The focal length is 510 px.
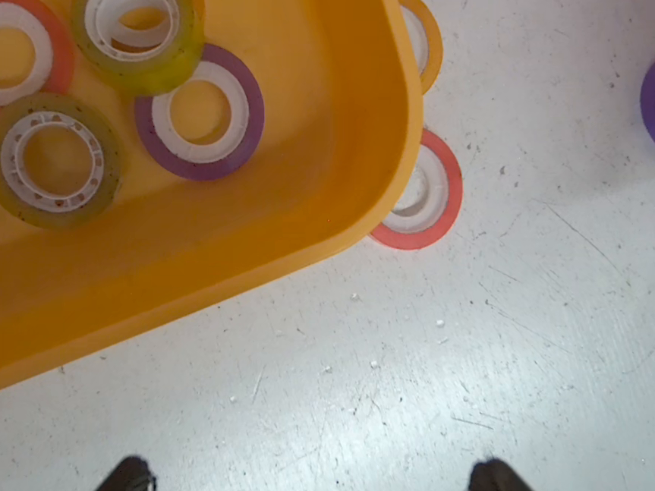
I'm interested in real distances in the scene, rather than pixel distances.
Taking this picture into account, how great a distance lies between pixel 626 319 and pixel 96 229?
0.844 ft

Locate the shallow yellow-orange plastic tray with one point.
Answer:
(49,335)

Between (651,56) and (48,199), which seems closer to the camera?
(48,199)

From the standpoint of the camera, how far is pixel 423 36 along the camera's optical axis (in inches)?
9.29

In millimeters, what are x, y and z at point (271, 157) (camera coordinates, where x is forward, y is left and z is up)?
(227, 26, 38)

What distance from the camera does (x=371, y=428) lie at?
241 millimetres

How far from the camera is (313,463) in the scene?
23.5cm

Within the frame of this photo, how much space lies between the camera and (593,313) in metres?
0.263

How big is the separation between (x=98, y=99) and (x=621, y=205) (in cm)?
25.6

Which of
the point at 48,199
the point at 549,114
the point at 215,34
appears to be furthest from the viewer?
the point at 549,114

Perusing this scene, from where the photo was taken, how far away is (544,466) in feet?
0.851

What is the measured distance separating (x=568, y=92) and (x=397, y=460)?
187 millimetres

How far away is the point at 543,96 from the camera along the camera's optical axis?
25.4 cm

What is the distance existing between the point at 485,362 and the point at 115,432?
0.169 meters

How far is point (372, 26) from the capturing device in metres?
0.181

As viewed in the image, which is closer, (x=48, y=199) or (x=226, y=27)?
(x=48, y=199)

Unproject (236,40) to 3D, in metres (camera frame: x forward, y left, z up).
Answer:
(0.222, 0.041, 0.087)

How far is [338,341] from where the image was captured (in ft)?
0.775
